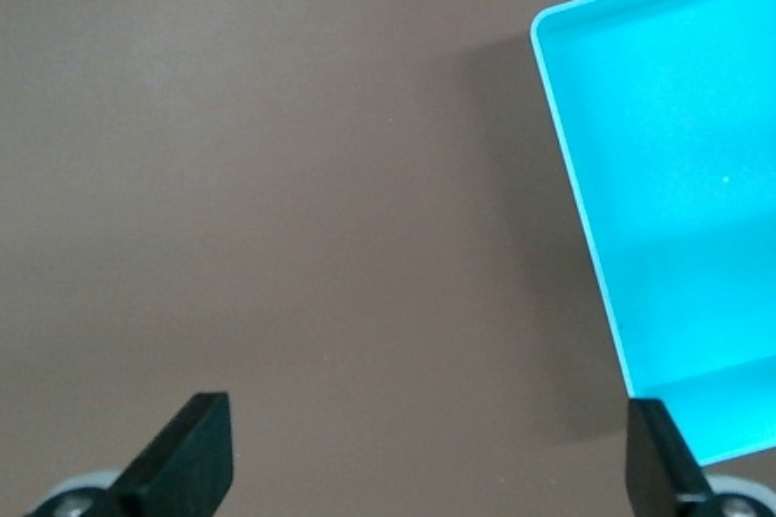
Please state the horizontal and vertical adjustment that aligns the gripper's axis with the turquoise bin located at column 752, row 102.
Right 22.3 centimeters and up 6.8 centimeters.
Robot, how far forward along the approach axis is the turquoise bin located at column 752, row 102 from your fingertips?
36.0 centimeters.
